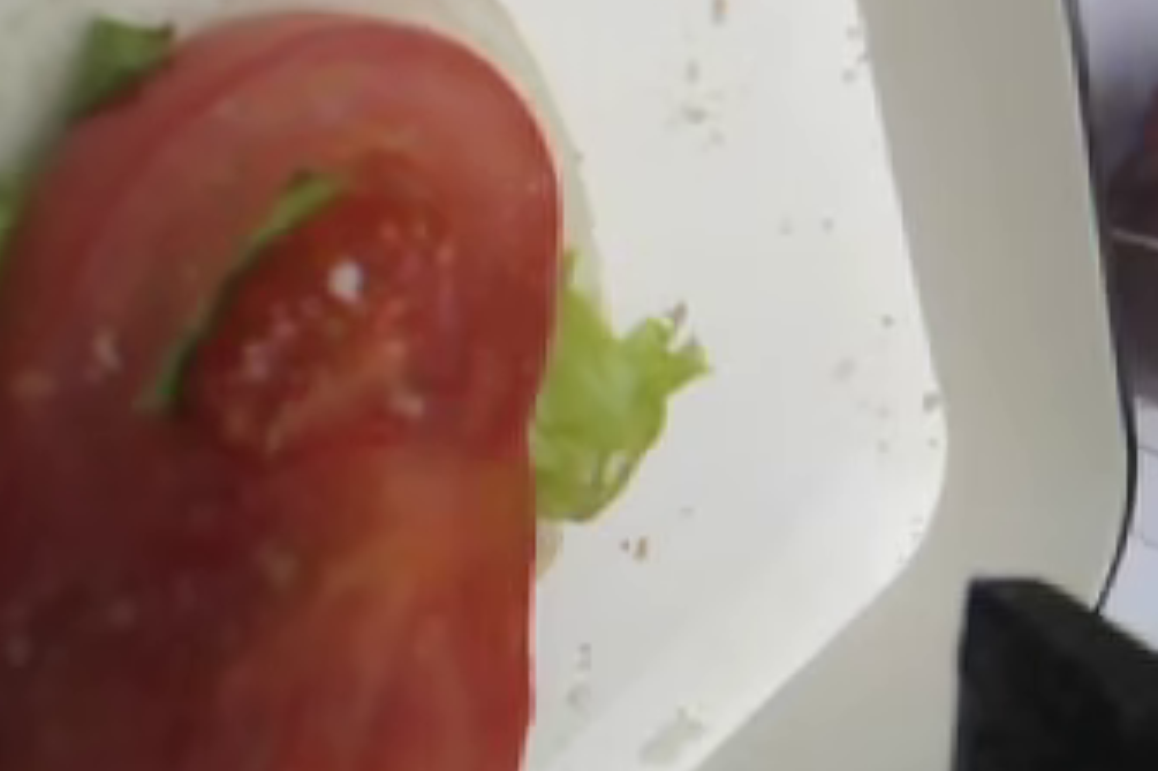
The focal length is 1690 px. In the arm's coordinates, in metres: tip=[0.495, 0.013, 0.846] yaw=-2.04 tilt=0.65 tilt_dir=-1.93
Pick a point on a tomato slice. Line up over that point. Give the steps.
Tomato slice: at (257, 565)
Going straight down, the gripper lands at: (243, 572)
Offset right in the image ≈ 0.002 m
Offset up in the image ≈ 0.001 m
Image right, in the arm's axes = (cos(yaw), sin(yaw)) = (cos(-2.04), sin(-2.04)) = (-0.452, -0.892)
Image up, in the arm's axes = (-sin(yaw), cos(yaw)) = (0.892, -0.452)
Move = offset right · image right + offset up · image up = 0.002 · (-0.452, -0.892) + 0.001 · (0.892, -0.452) = (0.000, -0.002) m
New position = tip + move = (0.495, 0.013) + (0.000, -0.002) = (0.495, 0.011) m
Length of the move = √(0.000² + (-0.002)²) = 0.002 m
Lined up to begin with (within 0.02 m)? 0.002 < 0.02, so yes
